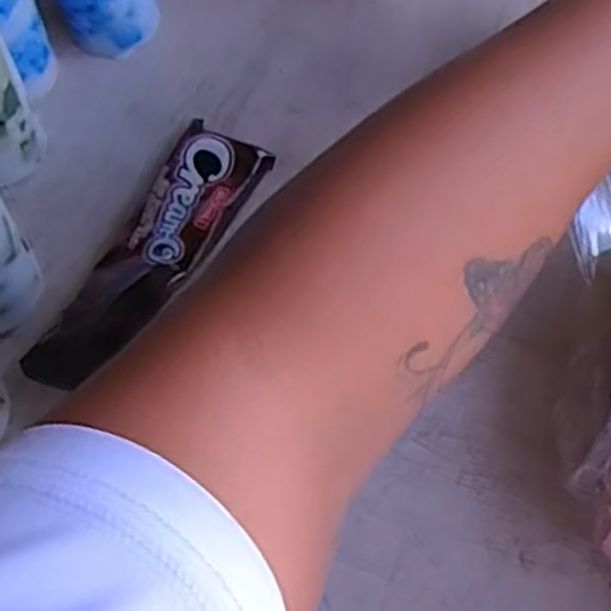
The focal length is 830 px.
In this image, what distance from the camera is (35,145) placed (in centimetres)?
41.9

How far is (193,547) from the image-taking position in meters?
0.190

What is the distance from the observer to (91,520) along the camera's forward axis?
7.33 inches

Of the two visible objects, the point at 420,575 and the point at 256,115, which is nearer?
the point at 420,575

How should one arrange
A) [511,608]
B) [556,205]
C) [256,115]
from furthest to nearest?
[256,115]
[511,608]
[556,205]

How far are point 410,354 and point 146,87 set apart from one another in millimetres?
285

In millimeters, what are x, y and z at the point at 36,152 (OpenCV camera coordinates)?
(-139, -80, 422)

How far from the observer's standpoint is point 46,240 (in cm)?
40.6

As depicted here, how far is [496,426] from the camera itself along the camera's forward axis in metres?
0.358

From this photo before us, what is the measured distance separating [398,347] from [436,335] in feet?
0.048

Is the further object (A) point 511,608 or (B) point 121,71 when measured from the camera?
(B) point 121,71

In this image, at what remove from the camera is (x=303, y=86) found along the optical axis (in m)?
0.455

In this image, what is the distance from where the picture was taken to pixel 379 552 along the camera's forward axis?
33.9cm

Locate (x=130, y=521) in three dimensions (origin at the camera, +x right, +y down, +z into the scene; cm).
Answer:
(-3.9, 4.7, 18.8)

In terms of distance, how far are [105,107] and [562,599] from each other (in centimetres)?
32.8

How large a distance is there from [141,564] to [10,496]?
0.111ft

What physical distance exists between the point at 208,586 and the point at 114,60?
13.91 inches

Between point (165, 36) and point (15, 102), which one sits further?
point (165, 36)

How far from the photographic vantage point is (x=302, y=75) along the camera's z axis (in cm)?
45.8

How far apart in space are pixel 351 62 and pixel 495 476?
0.241m

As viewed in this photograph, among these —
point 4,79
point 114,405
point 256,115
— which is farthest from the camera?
point 256,115

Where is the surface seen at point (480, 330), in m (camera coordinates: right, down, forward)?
(0.054, 0.007, 0.259)

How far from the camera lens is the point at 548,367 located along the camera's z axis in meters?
0.361
